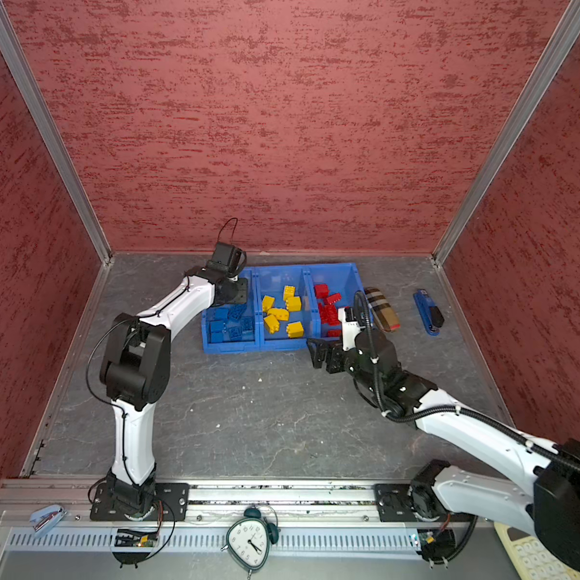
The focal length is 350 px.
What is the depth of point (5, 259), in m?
0.782
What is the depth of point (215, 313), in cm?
103.7
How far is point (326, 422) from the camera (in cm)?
87.2
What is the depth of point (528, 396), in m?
0.874
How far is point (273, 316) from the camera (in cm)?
104.4
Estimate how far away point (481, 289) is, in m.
1.052
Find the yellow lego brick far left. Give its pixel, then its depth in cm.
(280, 314), 105.2 cm
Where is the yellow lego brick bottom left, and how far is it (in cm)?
(296, 329), 100.8 cm
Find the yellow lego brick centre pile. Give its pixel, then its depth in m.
(293, 303), 1.065 m
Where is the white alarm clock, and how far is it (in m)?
(253, 530), 0.693 m
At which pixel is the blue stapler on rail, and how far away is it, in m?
(41, 519), 0.728 m
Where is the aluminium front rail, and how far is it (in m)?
(32, 517), 0.721 m
